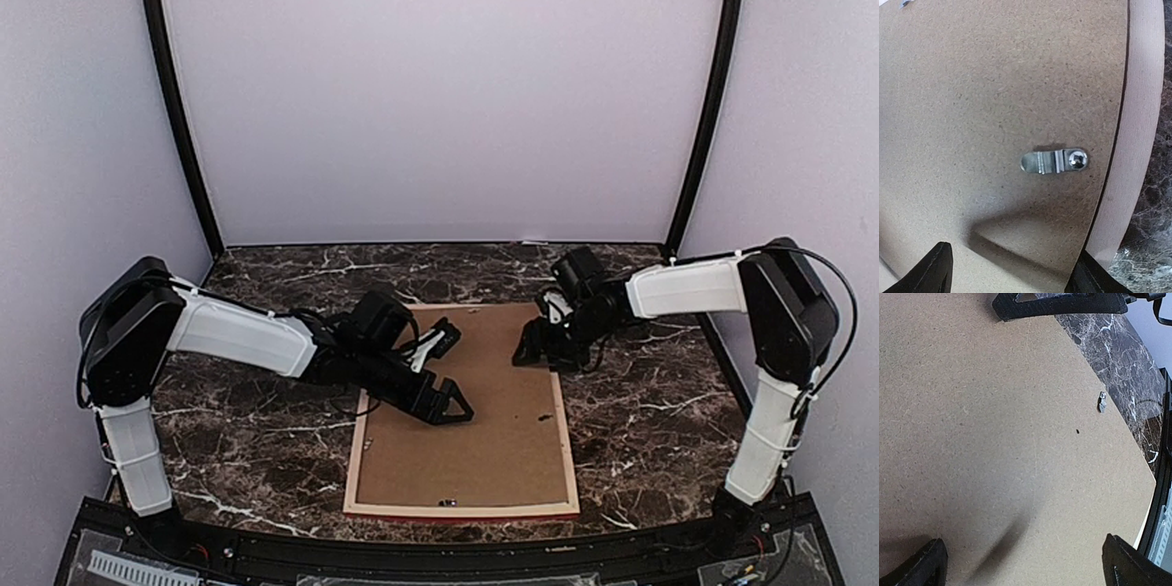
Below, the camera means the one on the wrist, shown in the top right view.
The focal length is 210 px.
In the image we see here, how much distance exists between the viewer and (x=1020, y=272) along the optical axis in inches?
3.99

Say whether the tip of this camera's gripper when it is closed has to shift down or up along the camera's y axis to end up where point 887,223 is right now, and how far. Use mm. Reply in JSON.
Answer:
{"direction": "down", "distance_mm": 20}

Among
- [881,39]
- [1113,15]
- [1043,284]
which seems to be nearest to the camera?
[1113,15]

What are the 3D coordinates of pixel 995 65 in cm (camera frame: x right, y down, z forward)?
(-1.4, -3.9, 9.5)

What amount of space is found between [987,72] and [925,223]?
0.109 metres

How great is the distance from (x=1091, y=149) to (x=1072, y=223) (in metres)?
0.034

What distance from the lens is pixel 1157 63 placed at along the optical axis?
69mm

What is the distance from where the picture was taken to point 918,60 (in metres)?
0.115

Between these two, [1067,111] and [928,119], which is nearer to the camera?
[1067,111]

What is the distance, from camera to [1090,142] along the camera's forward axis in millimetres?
83

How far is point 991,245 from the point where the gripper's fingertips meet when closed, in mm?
18

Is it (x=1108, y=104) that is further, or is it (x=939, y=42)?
(x=939, y=42)

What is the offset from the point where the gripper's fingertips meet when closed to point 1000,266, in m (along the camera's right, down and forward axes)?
(-0.005, 0.017, 0.013)

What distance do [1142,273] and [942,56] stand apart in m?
0.177

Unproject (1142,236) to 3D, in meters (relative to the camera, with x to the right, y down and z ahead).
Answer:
(0.066, 0.050, 0.098)

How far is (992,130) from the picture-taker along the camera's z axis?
3.90 inches

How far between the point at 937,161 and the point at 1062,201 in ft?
0.244

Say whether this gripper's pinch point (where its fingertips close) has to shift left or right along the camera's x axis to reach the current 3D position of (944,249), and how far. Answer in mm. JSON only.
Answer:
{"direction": "left", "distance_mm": 29}

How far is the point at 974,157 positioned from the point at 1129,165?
0.241ft

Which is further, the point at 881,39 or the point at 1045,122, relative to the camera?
the point at 881,39

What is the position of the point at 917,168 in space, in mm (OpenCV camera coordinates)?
(-71, 15, 125)

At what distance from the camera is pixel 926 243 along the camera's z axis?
13.2cm

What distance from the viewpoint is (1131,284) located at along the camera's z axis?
0.101 metres

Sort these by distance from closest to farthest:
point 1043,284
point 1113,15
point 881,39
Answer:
point 1113,15, point 1043,284, point 881,39

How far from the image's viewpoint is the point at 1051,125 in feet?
0.288

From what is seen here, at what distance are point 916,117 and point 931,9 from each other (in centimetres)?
7.4

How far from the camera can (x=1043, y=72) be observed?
86 mm
